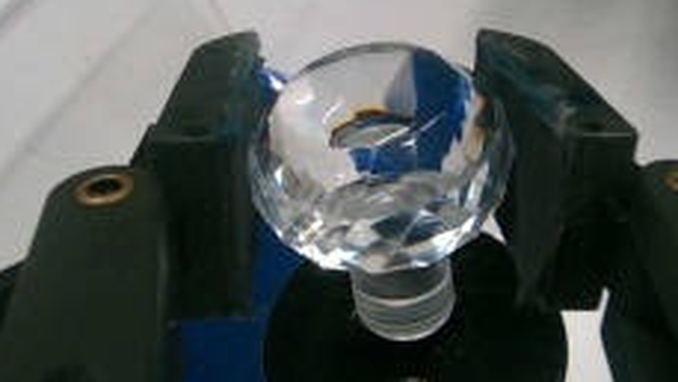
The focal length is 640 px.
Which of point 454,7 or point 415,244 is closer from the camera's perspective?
point 415,244

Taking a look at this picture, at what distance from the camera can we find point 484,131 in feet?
0.296

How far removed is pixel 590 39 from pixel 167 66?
19.8 cm

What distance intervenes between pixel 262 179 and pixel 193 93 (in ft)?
0.051

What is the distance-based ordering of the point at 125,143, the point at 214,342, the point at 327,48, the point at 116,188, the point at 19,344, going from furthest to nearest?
the point at 327,48
the point at 125,143
the point at 214,342
the point at 116,188
the point at 19,344

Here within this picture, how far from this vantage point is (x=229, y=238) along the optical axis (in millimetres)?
85

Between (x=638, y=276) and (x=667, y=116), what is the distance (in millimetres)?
224

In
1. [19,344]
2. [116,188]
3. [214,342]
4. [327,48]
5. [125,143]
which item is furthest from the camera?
[327,48]

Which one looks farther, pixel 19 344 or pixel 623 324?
pixel 623 324

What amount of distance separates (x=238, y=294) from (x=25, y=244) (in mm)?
194

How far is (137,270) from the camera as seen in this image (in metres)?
0.065

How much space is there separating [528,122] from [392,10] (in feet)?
0.764

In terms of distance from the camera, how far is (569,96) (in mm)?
87

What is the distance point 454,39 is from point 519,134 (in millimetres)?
215

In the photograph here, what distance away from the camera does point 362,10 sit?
31.0 centimetres

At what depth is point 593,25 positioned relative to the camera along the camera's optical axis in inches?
11.82

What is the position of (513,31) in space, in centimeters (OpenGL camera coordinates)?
(8.3, 7.6, -30.0)

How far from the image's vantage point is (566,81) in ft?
0.296

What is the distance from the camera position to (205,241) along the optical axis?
85mm

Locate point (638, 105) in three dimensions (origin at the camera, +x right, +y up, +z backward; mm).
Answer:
(130, 37, -276)

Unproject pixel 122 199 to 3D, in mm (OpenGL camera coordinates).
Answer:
(-25, -1, -75)

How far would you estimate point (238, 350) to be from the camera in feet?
0.696

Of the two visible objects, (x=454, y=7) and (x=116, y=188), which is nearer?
(x=116, y=188)
